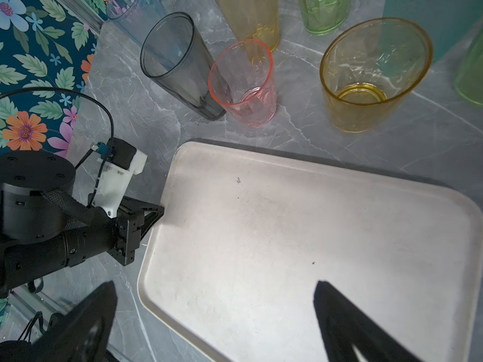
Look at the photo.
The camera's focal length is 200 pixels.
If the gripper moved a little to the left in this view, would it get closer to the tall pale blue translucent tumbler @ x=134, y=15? yes
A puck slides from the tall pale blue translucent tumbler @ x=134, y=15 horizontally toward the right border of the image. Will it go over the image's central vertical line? yes
